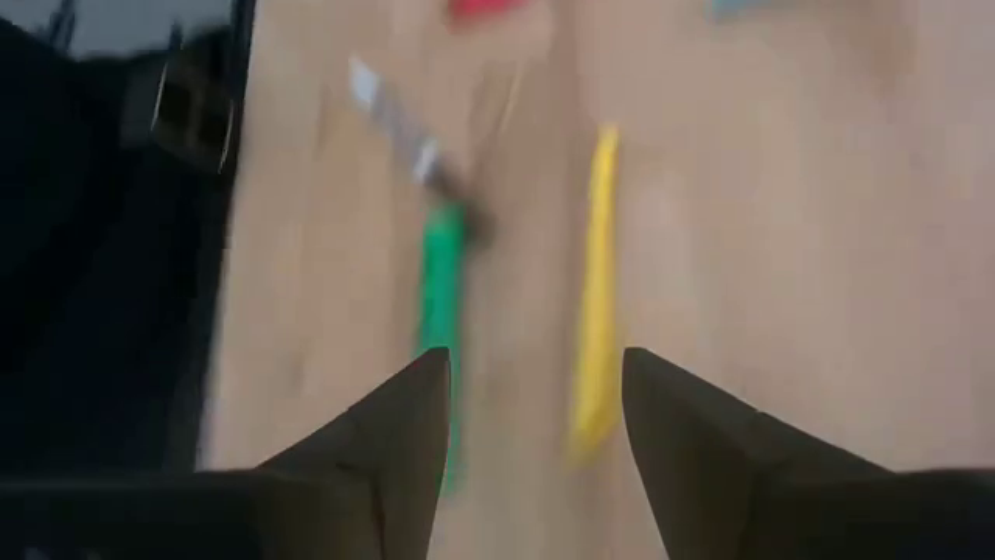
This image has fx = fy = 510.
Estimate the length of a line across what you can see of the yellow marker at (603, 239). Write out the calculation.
Actual span ≈ 14.3 cm
Endpoints: (592, 449), (609, 126)
Apparent span = sqrt((609 - 592)^2 + (449 - 126)^2) = 323 px
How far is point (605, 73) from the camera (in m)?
0.244
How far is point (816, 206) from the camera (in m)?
0.199
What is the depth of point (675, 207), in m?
0.216
